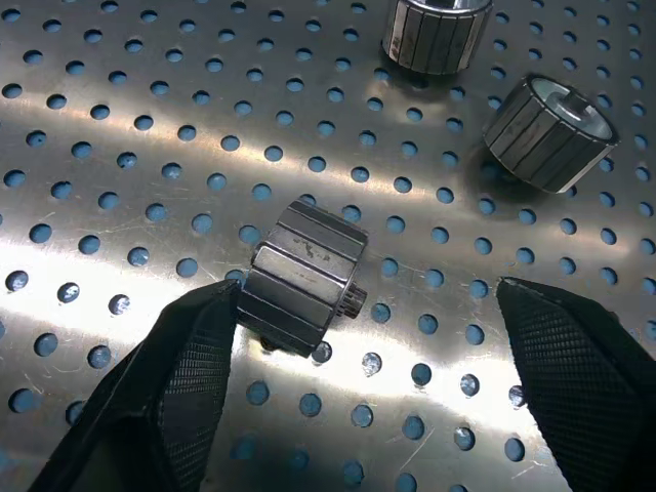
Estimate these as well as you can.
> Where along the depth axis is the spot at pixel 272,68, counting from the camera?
16.9 centimetres.
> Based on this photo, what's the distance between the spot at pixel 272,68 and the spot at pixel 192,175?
6.0 centimetres.
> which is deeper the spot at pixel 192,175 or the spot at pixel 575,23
The spot at pixel 575,23.
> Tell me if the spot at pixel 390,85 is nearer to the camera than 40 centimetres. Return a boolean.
True
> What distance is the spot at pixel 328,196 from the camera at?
15.0 centimetres.
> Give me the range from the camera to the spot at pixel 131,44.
16.7 centimetres.
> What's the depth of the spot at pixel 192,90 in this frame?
16.0 centimetres.
